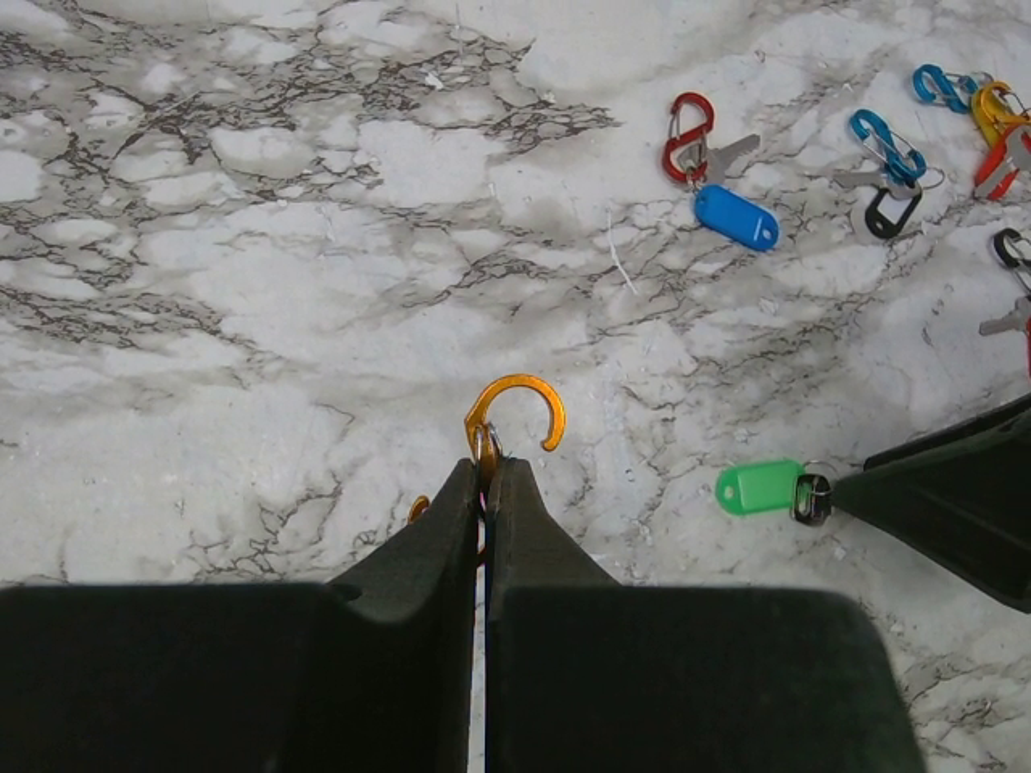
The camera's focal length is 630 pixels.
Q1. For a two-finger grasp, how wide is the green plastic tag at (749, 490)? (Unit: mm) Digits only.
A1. 21

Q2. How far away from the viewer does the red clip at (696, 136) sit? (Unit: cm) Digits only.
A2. 31.4

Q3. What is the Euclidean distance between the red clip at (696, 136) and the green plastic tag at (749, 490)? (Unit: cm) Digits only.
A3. 17.6

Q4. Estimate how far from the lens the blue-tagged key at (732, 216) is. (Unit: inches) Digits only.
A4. 12.3

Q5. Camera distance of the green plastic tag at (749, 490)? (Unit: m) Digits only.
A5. 0.289

